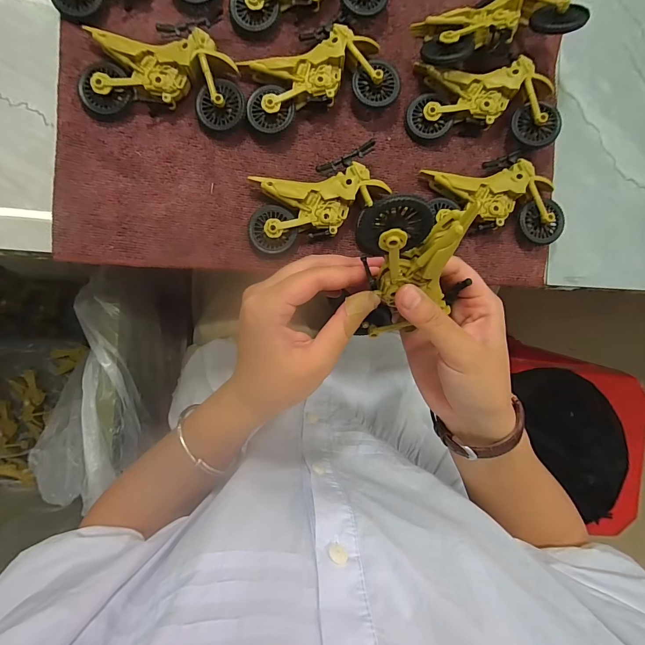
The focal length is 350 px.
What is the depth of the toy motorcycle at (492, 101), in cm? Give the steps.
Edges: (406, 109), (561, 117)
Real span ≈ 12.1 cm
Span in the image = √((561 − 406)² + (117 − 109)²) = 155 px
Distance from the camera = focal length × real span / span in the image = 350 × 12.1 / 155 = 27.3 cm
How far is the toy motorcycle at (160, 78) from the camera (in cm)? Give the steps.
Edges: (77, 84), (243, 96)
Real span ≈ 12.1 cm
Span in the image = √((243 − 77)² + (96 − 84)²) = 166 px
Distance from the camera = focal length × real span / span in the image = 350 × 12.1 / 166 = 25.5 cm
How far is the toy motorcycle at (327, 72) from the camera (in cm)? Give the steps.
Edges: (245, 108), (397, 71)
Real span ≈ 11.8 cm
Span in the image = √((397 − 245)² + (108 − 71)²) = 156 px
Distance from the camera = focal length × real span / span in the image = 350 × 11.8 / 156 = 26.5 cm
